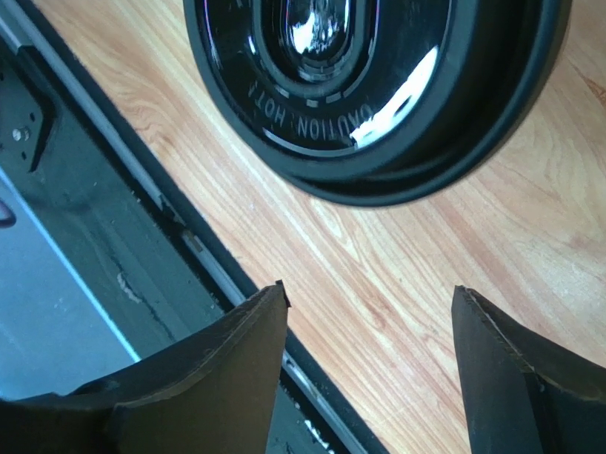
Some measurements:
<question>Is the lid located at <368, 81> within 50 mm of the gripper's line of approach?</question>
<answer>no</answer>
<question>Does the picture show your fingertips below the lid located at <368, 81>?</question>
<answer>yes</answer>
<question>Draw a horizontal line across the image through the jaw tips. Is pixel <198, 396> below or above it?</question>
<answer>below</answer>
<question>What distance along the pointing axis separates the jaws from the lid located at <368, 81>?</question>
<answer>about 12 mm</answer>
